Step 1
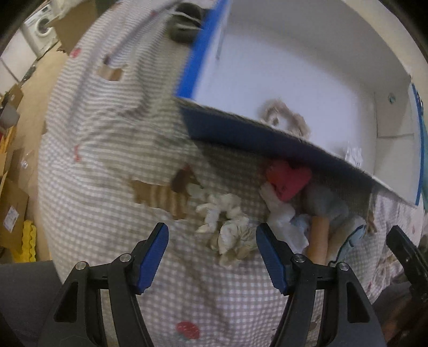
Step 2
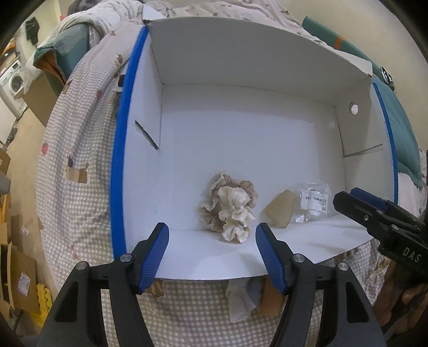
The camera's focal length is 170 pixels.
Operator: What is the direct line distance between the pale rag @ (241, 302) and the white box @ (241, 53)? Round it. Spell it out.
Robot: Twenty-nine centimetres
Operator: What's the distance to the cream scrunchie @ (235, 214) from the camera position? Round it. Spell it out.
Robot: Seventeen centimetres
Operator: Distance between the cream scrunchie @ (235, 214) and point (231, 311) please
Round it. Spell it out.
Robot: Eleven centimetres
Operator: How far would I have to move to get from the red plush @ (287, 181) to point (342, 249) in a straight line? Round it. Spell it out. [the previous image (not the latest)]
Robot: Nine centimetres
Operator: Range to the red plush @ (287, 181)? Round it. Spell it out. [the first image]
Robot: Fifteen centimetres
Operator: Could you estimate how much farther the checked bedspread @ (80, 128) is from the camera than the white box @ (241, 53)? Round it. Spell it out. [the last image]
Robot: Six centimetres
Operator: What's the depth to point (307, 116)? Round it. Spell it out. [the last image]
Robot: Twenty-four centimetres
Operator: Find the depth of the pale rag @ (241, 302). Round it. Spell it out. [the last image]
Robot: Fourteen centimetres
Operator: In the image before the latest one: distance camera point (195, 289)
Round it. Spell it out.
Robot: Twelve centimetres
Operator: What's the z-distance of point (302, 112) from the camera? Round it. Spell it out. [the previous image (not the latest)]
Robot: Eighteen centimetres
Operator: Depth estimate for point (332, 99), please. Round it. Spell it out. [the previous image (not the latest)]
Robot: Eighteen centimetres
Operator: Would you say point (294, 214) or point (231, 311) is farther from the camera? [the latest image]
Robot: Point (294, 214)
